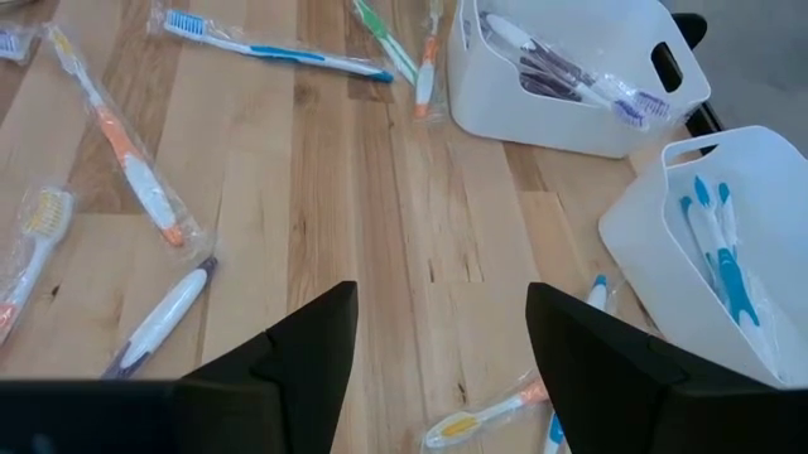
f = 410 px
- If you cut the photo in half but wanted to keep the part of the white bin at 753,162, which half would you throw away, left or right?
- left
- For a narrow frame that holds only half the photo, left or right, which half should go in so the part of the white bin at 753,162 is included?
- right
